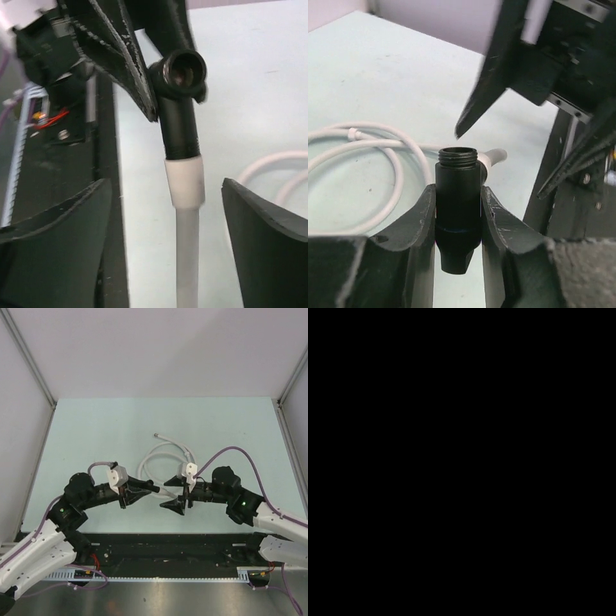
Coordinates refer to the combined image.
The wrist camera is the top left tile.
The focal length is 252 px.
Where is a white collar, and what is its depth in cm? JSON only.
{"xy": [185, 180], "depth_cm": 14.0}
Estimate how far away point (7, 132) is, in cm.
42.9
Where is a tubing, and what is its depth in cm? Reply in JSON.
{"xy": [186, 257], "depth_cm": 14.9}
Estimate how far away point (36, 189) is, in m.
0.369
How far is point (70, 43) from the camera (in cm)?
36.3
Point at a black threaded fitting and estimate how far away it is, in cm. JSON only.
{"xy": [181, 71], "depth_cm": 12.6}
